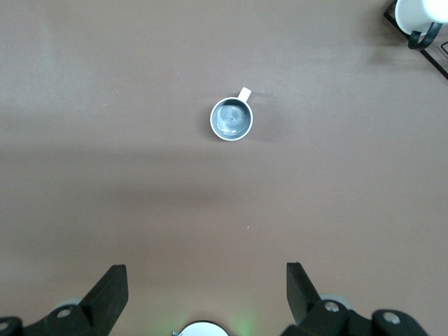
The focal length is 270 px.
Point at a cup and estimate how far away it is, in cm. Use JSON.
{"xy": [231, 117], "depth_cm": 61.1}
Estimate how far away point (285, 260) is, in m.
0.689
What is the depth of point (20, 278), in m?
0.751
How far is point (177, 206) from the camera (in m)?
0.677
